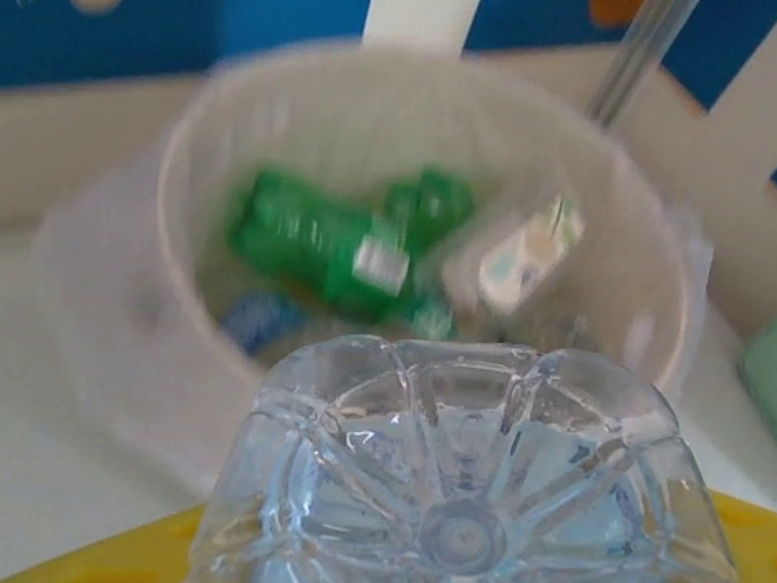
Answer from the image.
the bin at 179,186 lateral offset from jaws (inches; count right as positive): -4.8
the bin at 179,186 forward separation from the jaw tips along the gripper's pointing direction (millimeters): 206
